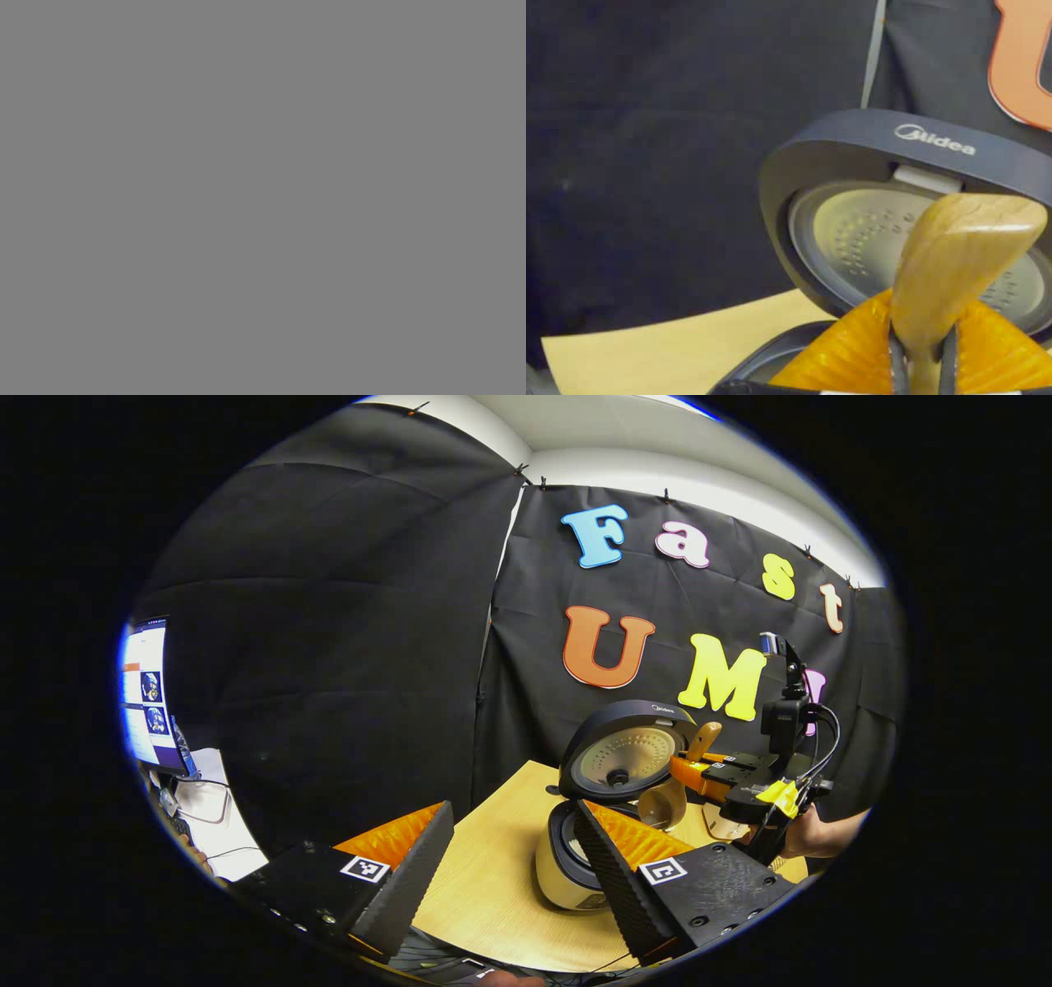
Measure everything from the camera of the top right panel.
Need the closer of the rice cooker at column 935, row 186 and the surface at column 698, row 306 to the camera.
rice cooker at column 935, row 186

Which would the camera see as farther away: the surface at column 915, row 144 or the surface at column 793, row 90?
surface at column 793, row 90

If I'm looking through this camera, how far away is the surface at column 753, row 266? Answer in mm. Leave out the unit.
1079

